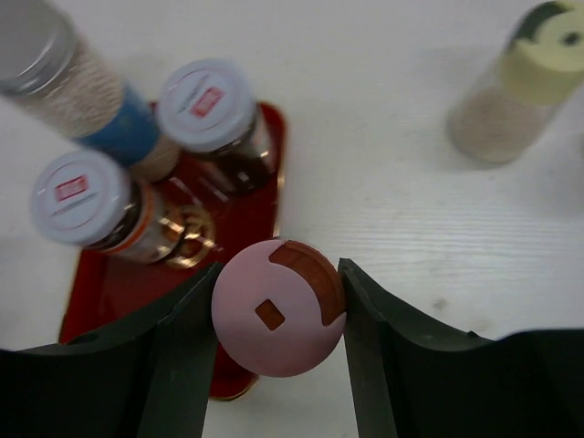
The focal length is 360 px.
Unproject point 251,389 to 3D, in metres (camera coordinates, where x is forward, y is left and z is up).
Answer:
(0.271, 0.032, -0.127)

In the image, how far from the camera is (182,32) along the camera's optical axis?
1.200ft

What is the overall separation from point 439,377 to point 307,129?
0.950ft

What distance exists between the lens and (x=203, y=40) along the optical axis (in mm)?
359

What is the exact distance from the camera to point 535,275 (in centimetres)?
26.3

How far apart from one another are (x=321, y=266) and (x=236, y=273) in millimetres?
29

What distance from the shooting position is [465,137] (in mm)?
278

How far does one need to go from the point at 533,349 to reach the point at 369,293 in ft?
0.229

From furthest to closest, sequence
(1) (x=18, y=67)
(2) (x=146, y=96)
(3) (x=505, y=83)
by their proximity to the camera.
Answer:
(2) (x=146, y=96) → (3) (x=505, y=83) → (1) (x=18, y=67)

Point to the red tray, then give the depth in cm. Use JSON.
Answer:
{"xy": [96, 287], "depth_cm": 30.4}

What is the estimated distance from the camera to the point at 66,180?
22.5cm

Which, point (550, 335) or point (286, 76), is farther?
point (286, 76)

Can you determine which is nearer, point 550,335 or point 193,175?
point 550,335

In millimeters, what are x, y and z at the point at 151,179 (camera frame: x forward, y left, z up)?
(313, 125, 38)

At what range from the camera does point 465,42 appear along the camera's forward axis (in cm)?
31.8

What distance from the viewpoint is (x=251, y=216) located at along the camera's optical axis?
0.994ft

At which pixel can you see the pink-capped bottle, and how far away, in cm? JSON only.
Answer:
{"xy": [276, 310], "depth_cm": 11.5}

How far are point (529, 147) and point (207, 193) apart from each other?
0.885ft

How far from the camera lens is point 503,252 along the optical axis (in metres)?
0.270
